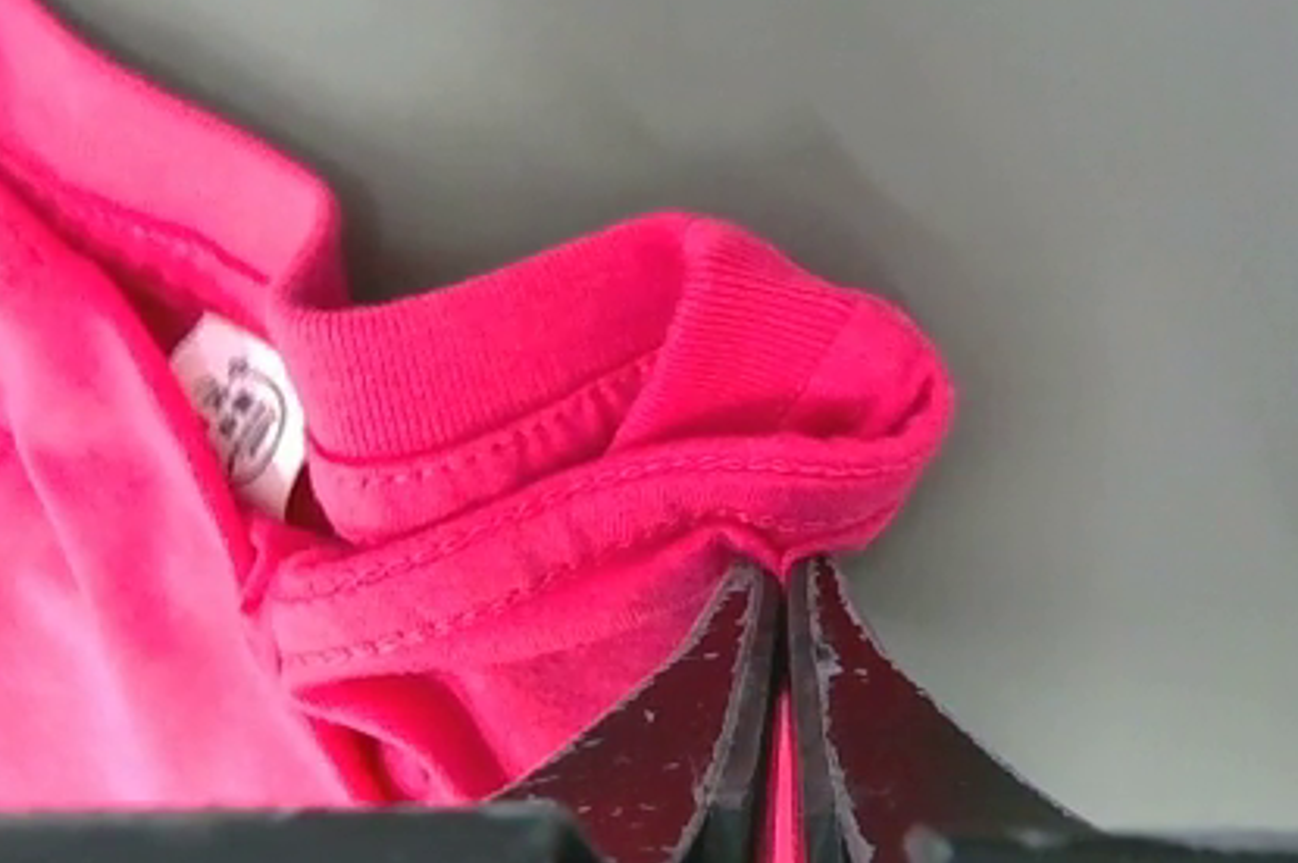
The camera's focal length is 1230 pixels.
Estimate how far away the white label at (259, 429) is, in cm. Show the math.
Physical span ~ 2.6 cm
Endpoints: (203, 317), (290, 491)
Span in pixels = sqrt((290 - 203)**2 + (491 - 317)**2) = 195 px
Depth = focal length * physical span / span in pixels = 1230 * 2.6 / 195 = 16.4 cm
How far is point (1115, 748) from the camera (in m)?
0.147
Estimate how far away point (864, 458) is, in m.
0.133
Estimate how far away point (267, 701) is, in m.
0.160
